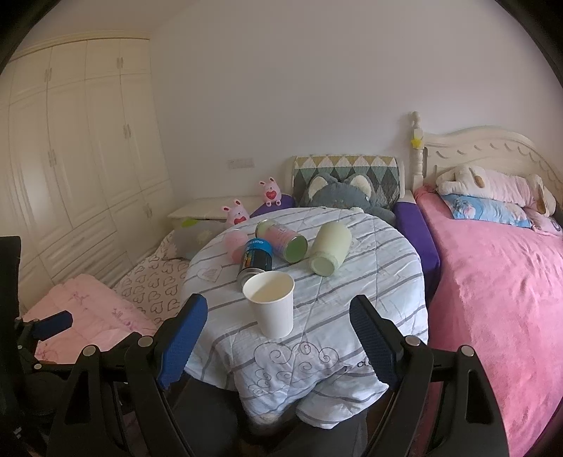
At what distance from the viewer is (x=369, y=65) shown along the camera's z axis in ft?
3.035

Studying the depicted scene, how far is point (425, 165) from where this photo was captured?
1.095 m

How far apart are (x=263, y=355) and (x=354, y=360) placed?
13.8 centimetres

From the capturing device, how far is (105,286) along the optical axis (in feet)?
2.945

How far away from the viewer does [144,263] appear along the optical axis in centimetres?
142.7

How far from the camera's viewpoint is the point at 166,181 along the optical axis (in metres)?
2.026

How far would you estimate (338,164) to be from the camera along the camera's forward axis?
1241 mm

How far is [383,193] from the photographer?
3.676ft

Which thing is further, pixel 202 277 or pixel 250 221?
pixel 250 221

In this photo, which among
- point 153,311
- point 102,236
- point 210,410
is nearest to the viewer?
point 210,410

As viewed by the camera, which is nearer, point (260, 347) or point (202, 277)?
point (260, 347)

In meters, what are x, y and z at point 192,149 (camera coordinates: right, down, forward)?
(-0.785, -0.840, 1.774)

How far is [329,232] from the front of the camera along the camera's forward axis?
0.441 meters

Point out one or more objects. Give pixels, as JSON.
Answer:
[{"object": "pink bed", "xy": [500, 281]}]

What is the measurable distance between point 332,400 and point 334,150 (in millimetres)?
1392

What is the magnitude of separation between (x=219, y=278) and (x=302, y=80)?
1.383 m

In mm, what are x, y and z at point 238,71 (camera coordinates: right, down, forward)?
(-303, -1295, 1266)

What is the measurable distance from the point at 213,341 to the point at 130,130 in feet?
6.909
